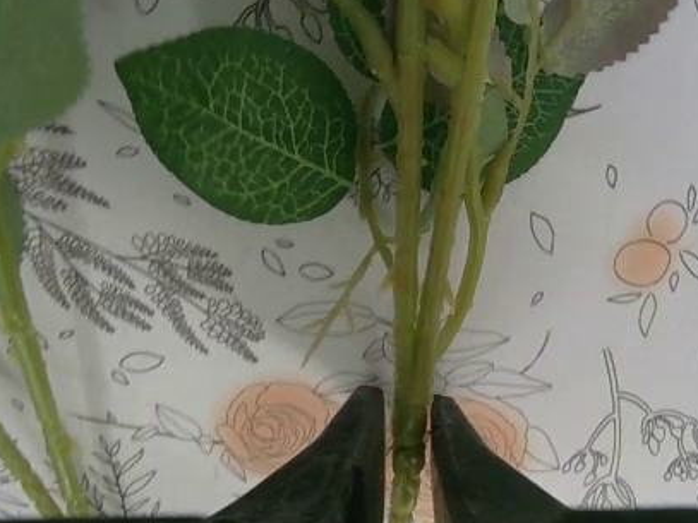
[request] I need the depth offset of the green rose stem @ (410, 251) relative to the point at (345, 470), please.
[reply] 35 millimeters
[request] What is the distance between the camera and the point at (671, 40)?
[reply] 125 millimeters
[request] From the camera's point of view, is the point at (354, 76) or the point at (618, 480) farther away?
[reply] The point at (618, 480)
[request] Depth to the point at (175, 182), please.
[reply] 131 millimeters
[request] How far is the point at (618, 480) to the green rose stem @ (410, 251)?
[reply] 89 millimeters
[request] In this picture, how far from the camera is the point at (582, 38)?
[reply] 123 millimeters
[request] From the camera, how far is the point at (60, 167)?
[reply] 129 millimeters
